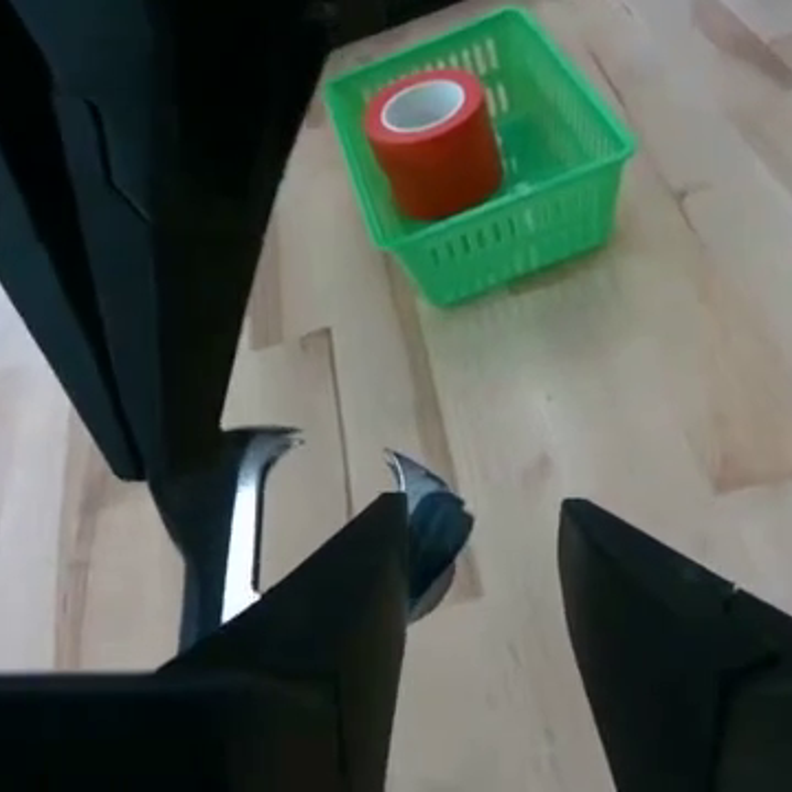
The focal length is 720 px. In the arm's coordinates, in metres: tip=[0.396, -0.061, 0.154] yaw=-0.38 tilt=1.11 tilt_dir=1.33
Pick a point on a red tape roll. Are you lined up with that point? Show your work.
Red tape roll: pixel (430, 135)
Going straight down, the gripper lands: below the picture
Offset right in the picture ~ -0.026 m
Offset up in the picture ~ 0.280 m
Picture right, in the arm's axes = (cos(yaw), sin(yaw)) = (cos(-0.38), sin(-0.38)) = (0.929, -0.371)
Picture up, in the arm's axes = (-sin(yaw), cos(yaw)) = (0.371, 0.929)
Move = offset right * picture right + offset up * picture up = -0.026 * (0.929, -0.371) + 0.280 * (0.371, 0.929) = (0.080, 0.270) m
Target = tip + move = (0.396, -0.061) + (0.080, 0.270) = (0.476, 0.209) m
Distance to move = sqrt(0.080**2 + 0.270**2) = 0.282 m
Lined up (within 0.02 m)? 0.282 >= 0.02, so no
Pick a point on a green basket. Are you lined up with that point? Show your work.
Green basket: pixel (542, 80)
Going straight down, the gripper lands: below the picture
Offset right in the picture ~ 0.036 m
Offset up in the picture ~ 0.329 m
Picture right, in the arm's axes = (cos(yaw), sin(yaw)) = (cos(-0.38), sin(-0.38)) = (0.929, -0.371)
Picture up, in the arm's axes = (-sin(yaw), cos(yaw)) = (0.371, 0.929)
Move = offset right * picture right + offset up * picture up = 0.036 * (0.929, -0.371) + 0.329 * (0.371, 0.929) = (0.156, 0.292) m
Target = tip + move = (0.396, -0.061) + (0.156, 0.292) = (0.552, 0.231) m
Distance to move = sqrt(0.156**2 + 0.292**2) = 0.331 m
Lined up (within 0.02 m)? 0.331 >= 0.02, so no
